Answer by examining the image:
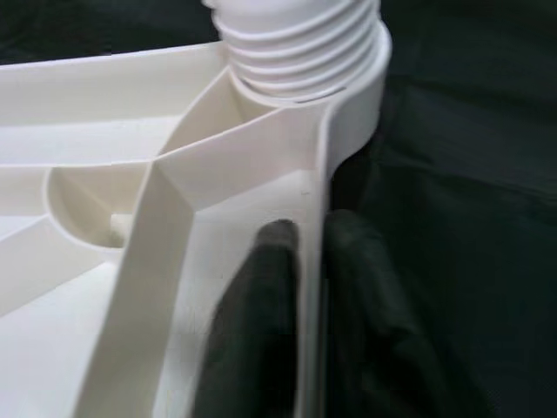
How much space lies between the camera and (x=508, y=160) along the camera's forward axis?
0.400 ft

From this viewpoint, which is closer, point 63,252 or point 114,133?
point 63,252

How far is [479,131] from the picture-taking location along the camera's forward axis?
0.13 metres

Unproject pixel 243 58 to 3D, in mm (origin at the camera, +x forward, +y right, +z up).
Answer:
(104, -11, 44)

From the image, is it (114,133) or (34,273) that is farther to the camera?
(114,133)

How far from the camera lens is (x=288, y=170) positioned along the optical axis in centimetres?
13.9

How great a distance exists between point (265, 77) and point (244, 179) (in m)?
0.05

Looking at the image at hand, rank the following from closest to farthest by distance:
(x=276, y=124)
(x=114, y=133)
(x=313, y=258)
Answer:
1. (x=313, y=258)
2. (x=276, y=124)
3. (x=114, y=133)

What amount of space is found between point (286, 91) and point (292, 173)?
1.54 inches

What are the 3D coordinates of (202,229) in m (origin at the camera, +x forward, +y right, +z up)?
(0.145, -0.032, -0.009)

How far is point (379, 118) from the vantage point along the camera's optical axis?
0.465 ft

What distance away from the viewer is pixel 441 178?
0.407ft

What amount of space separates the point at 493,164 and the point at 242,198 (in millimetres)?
93

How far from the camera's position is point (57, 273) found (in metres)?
0.14

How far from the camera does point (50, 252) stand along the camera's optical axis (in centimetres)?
13.5

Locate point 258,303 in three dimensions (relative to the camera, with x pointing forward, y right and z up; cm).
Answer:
(6.4, -0.4, -1.7)

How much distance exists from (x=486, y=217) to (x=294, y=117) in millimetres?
70

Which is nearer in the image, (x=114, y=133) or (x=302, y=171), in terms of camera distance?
(x=302, y=171)

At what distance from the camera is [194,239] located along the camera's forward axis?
143 mm

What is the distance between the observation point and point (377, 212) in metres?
0.12

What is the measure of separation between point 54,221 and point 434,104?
5.92 inches

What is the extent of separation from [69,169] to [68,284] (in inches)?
1.84

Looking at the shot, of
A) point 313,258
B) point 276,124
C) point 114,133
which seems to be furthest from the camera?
point 114,133
